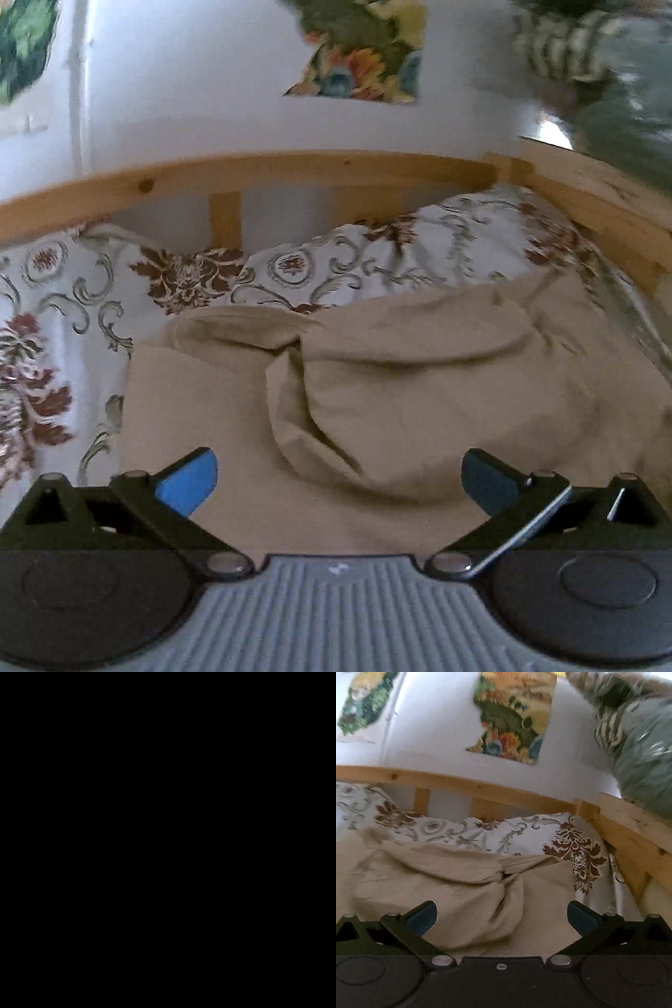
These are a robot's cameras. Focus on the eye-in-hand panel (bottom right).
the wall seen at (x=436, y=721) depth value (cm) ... 58.3
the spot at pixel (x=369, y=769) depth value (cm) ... 56.0
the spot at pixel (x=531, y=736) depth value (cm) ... 61.7
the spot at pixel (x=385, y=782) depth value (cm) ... 57.7
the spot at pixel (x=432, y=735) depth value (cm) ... 59.9
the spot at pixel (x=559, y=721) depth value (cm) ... 60.0
